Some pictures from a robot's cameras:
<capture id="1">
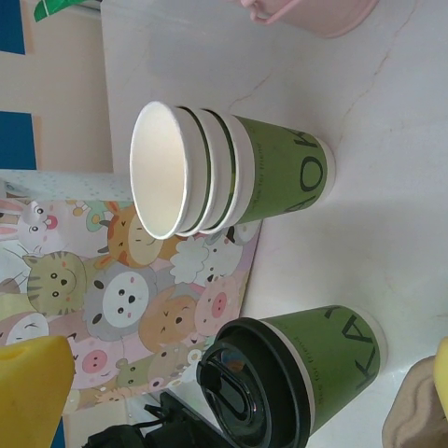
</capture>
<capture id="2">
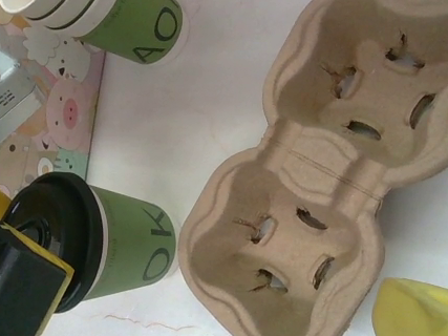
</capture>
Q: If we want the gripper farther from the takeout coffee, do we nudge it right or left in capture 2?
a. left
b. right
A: b
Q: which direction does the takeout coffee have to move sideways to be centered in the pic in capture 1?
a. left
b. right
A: a
